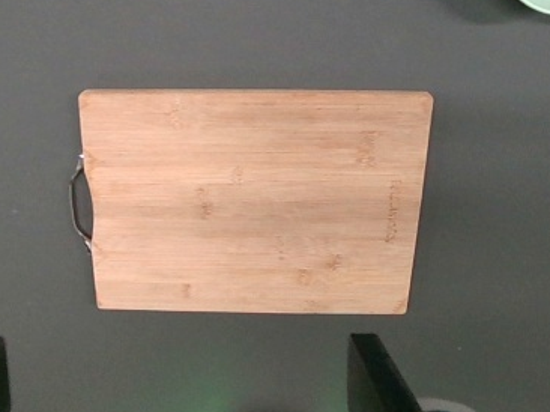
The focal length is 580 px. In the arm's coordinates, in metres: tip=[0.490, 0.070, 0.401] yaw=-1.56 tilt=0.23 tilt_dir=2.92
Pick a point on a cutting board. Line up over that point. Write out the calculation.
Cutting board: at (257, 200)
Going straight down, the gripper lands at: (227, 84)
Gap right in the picture ≈ 0.028 m
Gap up in the picture ≈ -0.115 m
Picture right, in the arm's axes = (cos(yaw), sin(yaw)) = (cos(-1.56), sin(-1.56)) = (0.011, -1.000)
Picture up, in the arm's axes = (-sin(yaw), cos(yaw)) = (1.000, 0.011)
Move = gap right · picture right + gap up · picture up = 0.028 · (0.011, -1.000) + (-0.115) · (1.000, 0.011) = (-0.115, -0.029) m
Target = tip + move = (0.490, 0.070) + (-0.115, -0.029) = (0.375, 0.041) m
Distance to move = √((-0.115)² + (-0.029)²) = 0.119 m
Lined up before moving (within 0.02 m)? 0.119 ≥ 0.02, so no
